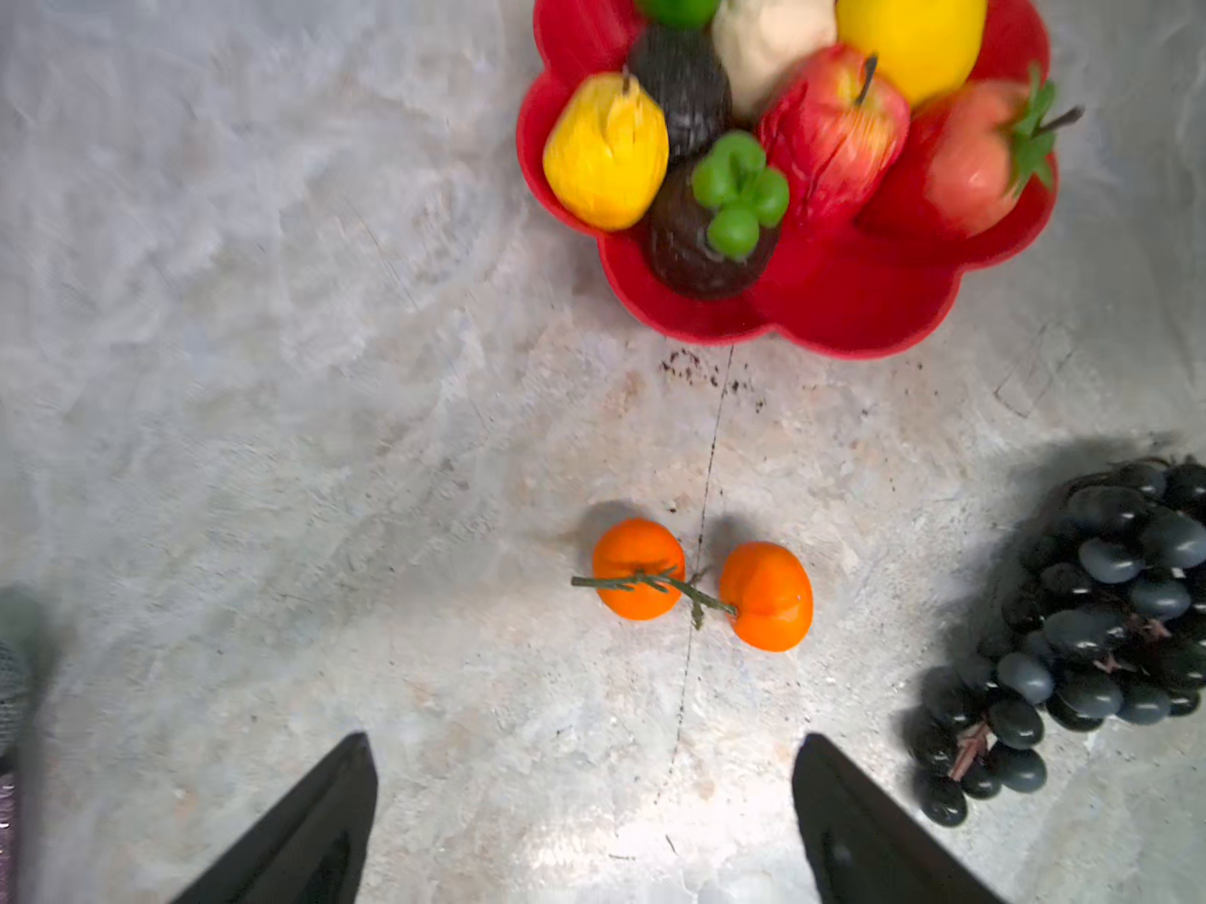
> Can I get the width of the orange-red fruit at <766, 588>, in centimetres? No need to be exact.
approx. 3 cm
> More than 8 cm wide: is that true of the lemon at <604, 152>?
no
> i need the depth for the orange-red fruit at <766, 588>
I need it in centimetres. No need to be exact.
approx. 21 cm
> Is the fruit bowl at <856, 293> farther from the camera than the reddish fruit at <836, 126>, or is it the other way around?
the fruit bowl
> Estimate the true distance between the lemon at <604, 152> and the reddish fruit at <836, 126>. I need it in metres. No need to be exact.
approx. 0.10 m
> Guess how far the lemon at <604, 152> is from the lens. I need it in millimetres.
approx. 210 mm
